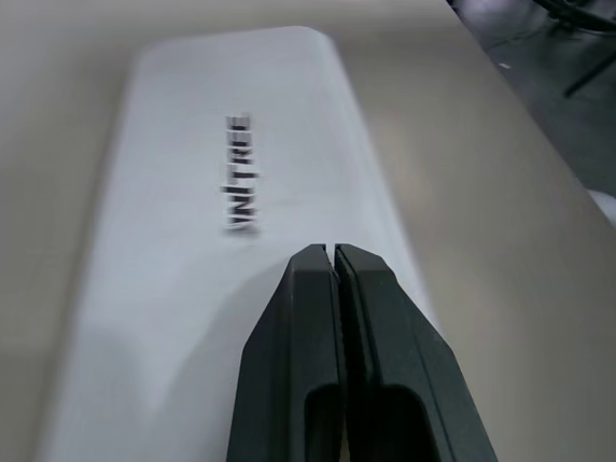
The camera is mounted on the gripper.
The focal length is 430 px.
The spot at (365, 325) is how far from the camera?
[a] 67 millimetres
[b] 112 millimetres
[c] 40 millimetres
a

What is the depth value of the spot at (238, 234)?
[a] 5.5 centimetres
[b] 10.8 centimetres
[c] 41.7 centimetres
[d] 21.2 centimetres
b

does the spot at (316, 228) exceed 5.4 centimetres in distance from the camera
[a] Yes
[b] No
a

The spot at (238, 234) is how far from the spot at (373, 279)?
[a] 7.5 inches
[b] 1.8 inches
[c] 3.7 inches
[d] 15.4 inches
b

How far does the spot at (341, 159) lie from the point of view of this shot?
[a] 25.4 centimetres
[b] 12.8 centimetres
b

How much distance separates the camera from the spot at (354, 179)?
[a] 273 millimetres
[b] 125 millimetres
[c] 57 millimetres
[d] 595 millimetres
b

